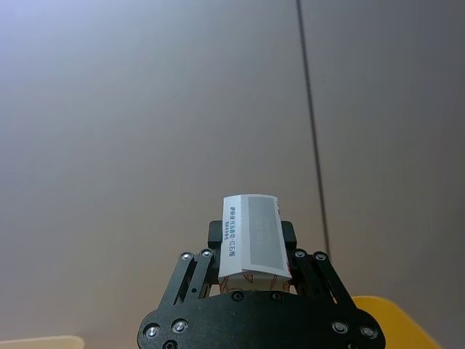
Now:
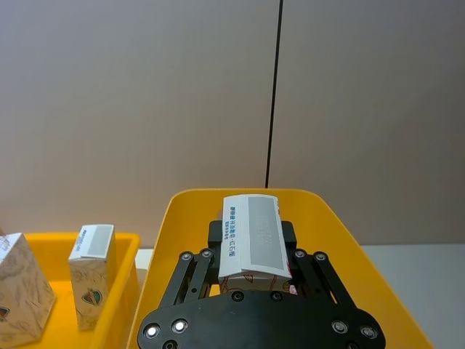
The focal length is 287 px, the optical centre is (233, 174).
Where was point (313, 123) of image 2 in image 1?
[365, 227]
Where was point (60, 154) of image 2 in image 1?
[142, 282]
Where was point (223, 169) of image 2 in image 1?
hidden
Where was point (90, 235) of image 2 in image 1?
out of view
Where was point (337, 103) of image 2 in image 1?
[384, 206]
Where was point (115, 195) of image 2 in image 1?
hidden
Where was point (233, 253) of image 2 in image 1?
moved
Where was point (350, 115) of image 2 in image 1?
[400, 214]
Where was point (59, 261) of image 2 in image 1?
out of view
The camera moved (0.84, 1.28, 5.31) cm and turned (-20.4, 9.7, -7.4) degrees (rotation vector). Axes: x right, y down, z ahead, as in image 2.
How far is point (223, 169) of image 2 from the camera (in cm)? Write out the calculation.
Same point in image 1: hidden, so can't triangulate
Estimated depth ≈ 41.6 cm
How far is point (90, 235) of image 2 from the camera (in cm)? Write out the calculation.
Same point in image 1: out of view, so can't triangulate
Estimated depth ≈ 31.0 cm
